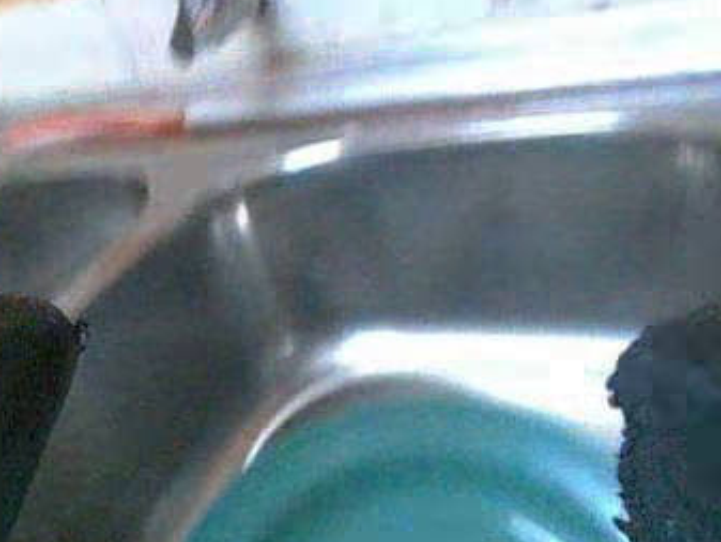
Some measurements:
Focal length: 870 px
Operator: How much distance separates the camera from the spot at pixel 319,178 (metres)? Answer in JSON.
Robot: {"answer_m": 0.533}
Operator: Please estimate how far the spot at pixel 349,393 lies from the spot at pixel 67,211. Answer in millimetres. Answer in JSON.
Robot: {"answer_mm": 328}
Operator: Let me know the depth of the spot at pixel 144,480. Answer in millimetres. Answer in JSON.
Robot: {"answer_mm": 494}
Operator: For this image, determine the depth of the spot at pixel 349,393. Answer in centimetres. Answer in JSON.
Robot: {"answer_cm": 44.9}
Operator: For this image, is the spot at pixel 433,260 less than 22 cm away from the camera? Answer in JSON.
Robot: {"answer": false}
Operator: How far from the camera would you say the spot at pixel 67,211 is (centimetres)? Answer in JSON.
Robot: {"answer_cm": 66.0}
